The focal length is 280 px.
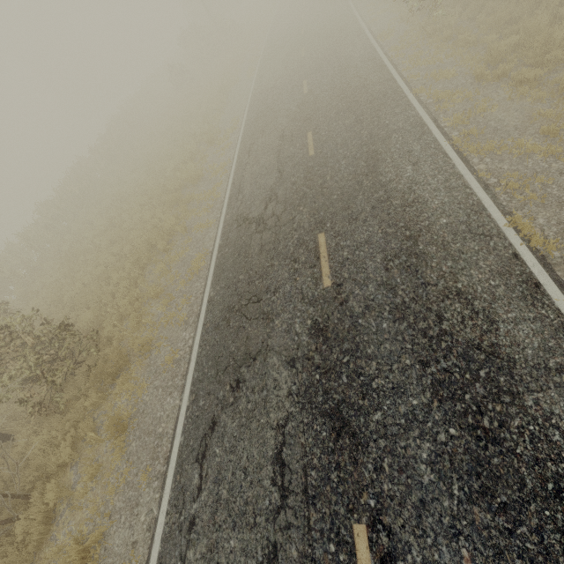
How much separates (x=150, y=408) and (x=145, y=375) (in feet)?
3.34

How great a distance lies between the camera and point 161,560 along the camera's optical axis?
4738mm

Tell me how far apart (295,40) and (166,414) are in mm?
24783

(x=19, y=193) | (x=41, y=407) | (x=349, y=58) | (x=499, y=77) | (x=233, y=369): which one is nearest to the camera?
(x=233, y=369)

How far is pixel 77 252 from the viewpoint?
14.7m

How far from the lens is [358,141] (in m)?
9.29

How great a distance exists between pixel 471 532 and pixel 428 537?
50 centimetres

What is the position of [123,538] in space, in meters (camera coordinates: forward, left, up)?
(5.39, 3.02, -4.91)

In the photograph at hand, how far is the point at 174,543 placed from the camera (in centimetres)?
479

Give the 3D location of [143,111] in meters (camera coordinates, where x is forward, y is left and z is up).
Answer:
(27.44, 13.50, 16.59)

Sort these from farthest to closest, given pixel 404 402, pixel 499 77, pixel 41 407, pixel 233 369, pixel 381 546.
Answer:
pixel 499 77, pixel 41 407, pixel 233 369, pixel 404 402, pixel 381 546

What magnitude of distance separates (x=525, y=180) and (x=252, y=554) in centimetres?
853

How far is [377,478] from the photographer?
4.04 metres

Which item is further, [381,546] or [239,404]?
[239,404]

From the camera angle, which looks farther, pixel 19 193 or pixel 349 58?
pixel 19 193

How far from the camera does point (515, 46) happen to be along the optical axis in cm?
886

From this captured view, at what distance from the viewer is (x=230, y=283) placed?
801 cm

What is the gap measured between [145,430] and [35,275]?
1420 cm

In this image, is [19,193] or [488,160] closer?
[488,160]

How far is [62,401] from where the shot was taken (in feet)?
27.2

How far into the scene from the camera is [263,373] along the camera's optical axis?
19.2 ft

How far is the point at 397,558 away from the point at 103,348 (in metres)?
9.65
